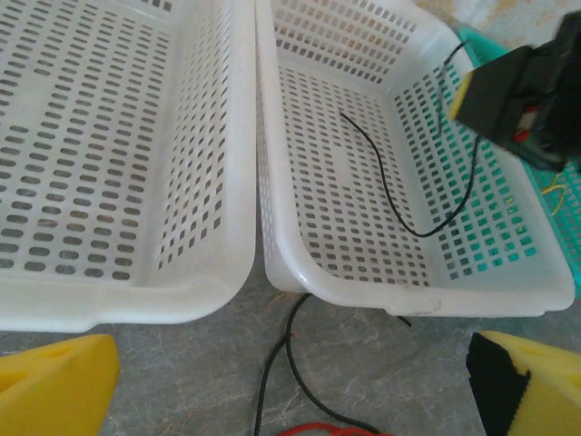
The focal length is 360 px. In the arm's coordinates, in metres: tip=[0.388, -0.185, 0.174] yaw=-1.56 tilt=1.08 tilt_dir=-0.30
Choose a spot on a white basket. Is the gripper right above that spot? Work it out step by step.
White basket: pixel (361, 58)
Going straight down, the gripper lands at: (164, 398)
Gap right in the picture ≈ 0.160 m
Gap up in the picture ≈ 0.373 m
Picture right, in the arm's axes = (cos(yaw), sin(yaw)) = (cos(-1.56), sin(-1.56)) = (0.011, -1.000)
Picture up, in the arm's axes = (-sin(yaw), cos(yaw)) = (1.000, 0.011)
Move = gap right × picture right + gap up × picture up = 0.160 × (0.011, -1.000) + 0.373 × (1.000, 0.011) = (0.375, -0.156) m
Target = tip + move = (0.388, -0.185) + (0.375, -0.156) = (0.763, -0.341) m
Distance to move = √(0.375² + (-0.156)²) = 0.406 m
Lined up (within 0.02 m)? 0.406 ≥ 0.02, so no
